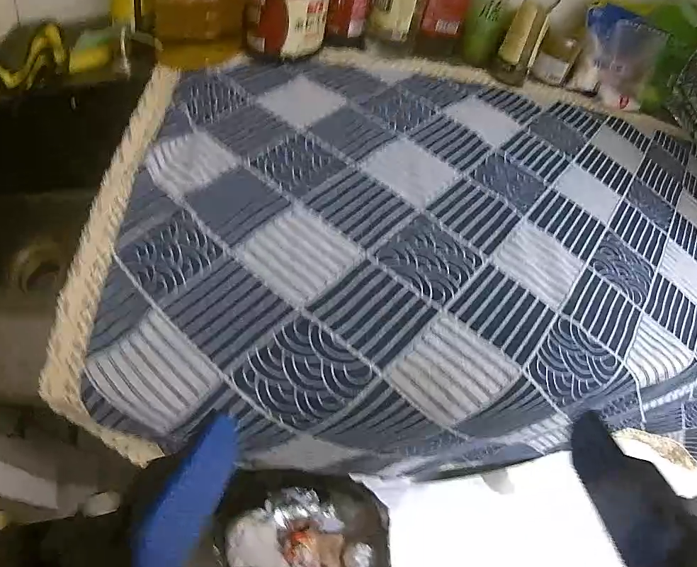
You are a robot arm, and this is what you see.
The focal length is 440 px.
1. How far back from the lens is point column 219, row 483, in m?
0.10 metres
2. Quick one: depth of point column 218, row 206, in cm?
36 centimetres
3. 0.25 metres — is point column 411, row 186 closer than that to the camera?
No
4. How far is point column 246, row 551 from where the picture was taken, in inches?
21 inches
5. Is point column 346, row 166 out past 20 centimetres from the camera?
Yes
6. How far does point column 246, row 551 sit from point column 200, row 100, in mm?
578 millimetres
